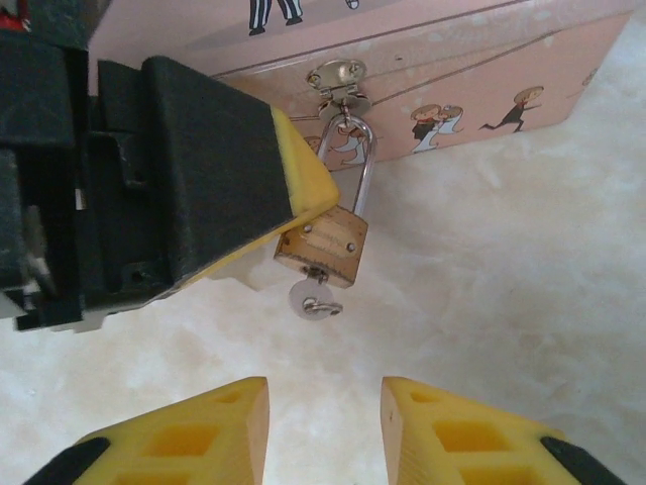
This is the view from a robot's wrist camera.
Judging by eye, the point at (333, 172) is 22 cm from the camera.
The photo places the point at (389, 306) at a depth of 19 cm.
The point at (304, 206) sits 11 cm from the camera.
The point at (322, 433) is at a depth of 18 cm.
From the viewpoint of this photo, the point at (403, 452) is 7 cm away.
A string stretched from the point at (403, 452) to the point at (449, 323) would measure 12 cm.
